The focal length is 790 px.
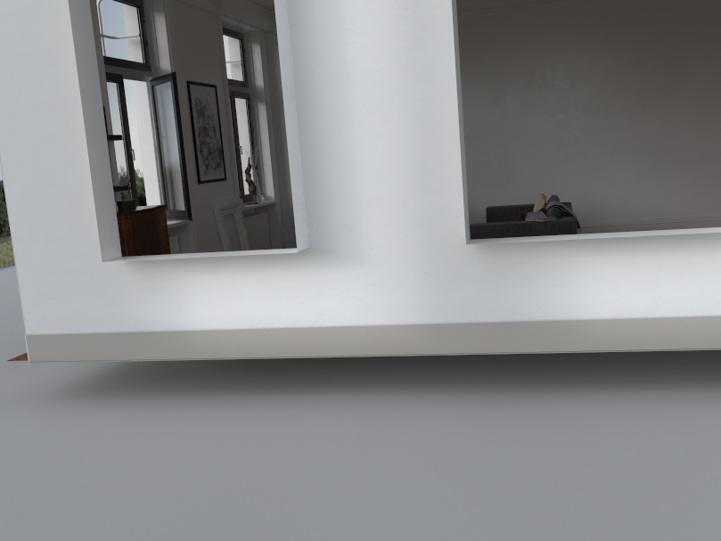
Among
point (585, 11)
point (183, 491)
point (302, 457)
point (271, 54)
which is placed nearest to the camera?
point (183, 491)

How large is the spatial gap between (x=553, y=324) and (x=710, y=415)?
1.26 m

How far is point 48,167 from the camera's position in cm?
670

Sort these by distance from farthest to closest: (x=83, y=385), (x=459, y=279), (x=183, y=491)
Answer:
(x=83, y=385), (x=459, y=279), (x=183, y=491)

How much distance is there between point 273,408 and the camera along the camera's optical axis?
6427mm

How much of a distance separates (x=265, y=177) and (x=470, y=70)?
3.78 m

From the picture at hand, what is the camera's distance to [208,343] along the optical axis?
21.7 ft

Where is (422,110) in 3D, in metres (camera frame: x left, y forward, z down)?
(-0.47, 5.89, -1.20)

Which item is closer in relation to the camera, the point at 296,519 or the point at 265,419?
the point at 296,519

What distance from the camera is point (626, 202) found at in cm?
1219

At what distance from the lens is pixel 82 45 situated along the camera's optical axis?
6252 millimetres

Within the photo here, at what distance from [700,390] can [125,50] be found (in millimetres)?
7261

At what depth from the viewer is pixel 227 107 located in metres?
11.5

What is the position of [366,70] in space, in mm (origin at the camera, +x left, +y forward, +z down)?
(-48, 5946, -1501)

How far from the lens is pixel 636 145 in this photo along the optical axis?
12022 millimetres

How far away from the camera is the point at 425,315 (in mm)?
6145

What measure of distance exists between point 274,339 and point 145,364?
7.77 ft

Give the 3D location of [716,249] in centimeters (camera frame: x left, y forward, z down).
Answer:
(-255, 556, -15)

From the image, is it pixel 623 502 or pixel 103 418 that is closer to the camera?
pixel 623 502

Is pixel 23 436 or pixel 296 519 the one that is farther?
pixel 23 436

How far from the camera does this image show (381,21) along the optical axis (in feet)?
19.2

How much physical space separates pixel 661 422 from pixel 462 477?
160 centimetres

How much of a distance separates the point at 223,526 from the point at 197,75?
748cm
